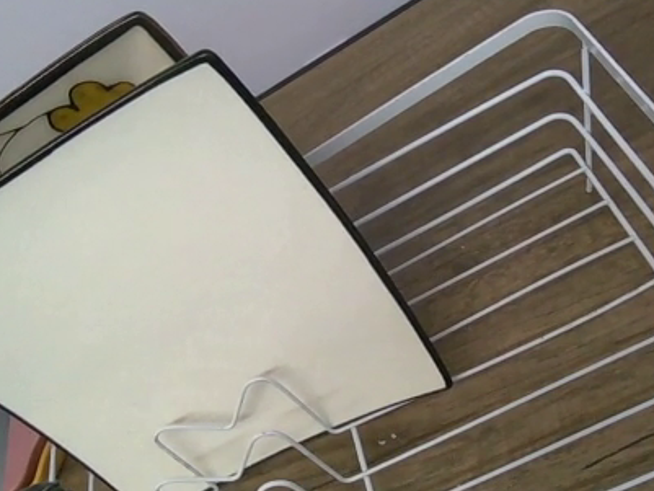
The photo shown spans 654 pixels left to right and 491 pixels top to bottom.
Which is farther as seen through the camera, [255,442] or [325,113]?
[325,113]

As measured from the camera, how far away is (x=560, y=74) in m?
0.366

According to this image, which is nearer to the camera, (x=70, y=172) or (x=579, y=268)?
(x=70, y=172)

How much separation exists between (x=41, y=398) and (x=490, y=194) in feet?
1.007

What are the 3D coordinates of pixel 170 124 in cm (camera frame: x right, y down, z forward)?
(-6.2, -4.8, 26.2)

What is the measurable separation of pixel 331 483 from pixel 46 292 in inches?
7.76

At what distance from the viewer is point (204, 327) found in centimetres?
32.4

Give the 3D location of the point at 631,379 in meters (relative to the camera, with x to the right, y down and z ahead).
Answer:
(0.163, 0.071, 0.326)

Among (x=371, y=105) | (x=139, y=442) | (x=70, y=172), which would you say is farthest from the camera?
(x=371, y=105)

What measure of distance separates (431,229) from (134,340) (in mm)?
221

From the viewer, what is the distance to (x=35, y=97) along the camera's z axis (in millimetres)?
313

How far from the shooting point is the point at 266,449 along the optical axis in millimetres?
375

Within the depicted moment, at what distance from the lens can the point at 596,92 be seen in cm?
44.5

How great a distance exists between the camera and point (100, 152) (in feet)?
0.886

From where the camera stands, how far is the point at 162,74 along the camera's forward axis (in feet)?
0.823

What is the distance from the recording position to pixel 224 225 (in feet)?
0.962

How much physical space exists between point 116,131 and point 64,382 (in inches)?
5.76

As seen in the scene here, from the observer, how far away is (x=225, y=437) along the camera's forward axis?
0.367 metres

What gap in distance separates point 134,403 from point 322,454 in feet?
0.398

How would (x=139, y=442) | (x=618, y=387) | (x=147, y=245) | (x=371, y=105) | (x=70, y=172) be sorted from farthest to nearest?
1. (x=371, y=105)
2. (x=139, y=442)
3. (x=618, y=387)
4. (x=147, y=245)
5. (x=70, y=172)

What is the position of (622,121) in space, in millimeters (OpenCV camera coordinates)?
(198, -83, 421)

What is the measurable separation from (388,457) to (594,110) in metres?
0.229

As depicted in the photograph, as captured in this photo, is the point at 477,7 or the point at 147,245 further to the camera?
the point at 477,7
